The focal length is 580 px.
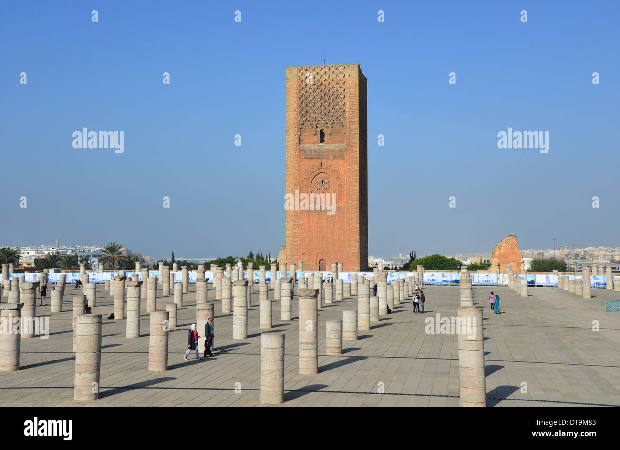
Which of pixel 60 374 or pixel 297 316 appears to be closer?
pixel 60 374

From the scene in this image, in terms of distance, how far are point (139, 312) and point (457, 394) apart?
11.8 m

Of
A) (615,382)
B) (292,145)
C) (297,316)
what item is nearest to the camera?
(615,382)

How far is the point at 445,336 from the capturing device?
18234 mm

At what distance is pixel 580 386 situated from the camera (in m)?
11.5

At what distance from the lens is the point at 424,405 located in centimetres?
1010

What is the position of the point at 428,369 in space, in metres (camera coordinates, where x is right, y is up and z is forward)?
(2.70, -3.30, 13.23)

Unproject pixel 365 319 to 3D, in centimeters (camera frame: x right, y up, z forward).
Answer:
(196, -333, 2045)

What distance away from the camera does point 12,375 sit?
509 inches

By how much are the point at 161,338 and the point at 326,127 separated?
155 feet

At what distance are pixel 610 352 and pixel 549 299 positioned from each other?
714 inches

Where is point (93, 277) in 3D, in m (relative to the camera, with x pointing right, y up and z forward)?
(-18.58, -4.55, 49.81)

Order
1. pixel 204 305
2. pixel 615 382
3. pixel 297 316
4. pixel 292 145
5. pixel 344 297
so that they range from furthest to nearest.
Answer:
pixel 292 145 > pixel 344 297 > pixel 297 316 > pixel 204 305 > pixel 615 382

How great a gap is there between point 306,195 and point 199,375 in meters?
46.3

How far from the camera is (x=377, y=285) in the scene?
96.0 ft

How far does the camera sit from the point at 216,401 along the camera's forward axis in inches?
408

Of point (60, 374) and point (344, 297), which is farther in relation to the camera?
point (344, 297)

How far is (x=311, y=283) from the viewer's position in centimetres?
3484

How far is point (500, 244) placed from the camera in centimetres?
5925

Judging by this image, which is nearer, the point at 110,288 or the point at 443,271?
the point at 110,288

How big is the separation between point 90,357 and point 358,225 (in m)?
47.6

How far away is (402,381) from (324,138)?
158 feet

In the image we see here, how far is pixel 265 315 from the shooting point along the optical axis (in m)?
20.8
